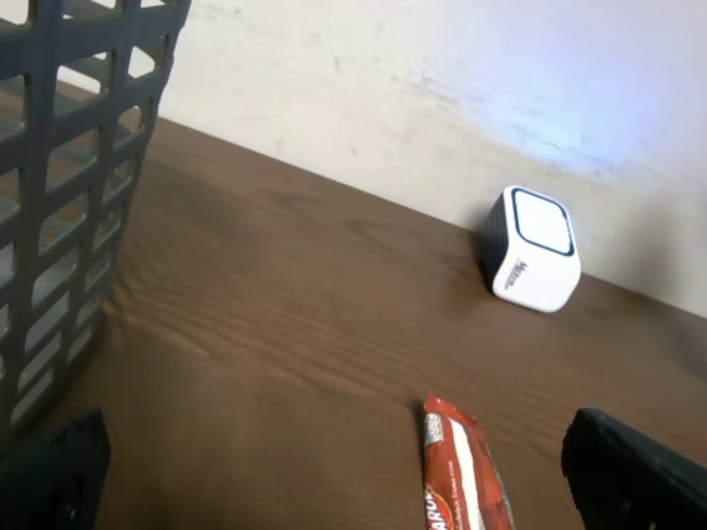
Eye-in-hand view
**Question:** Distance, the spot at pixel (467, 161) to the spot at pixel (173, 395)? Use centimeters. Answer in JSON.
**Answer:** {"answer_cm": 44.4}

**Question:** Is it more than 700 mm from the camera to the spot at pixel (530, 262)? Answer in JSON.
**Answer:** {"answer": false}

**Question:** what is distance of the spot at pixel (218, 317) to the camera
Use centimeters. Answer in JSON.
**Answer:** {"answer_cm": 33.9}

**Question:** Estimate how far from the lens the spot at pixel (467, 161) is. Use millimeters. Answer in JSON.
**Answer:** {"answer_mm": 586}

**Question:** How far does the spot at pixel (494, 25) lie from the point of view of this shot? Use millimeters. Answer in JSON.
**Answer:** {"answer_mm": 508}

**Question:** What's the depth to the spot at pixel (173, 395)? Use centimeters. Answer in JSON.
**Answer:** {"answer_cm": 27.4}

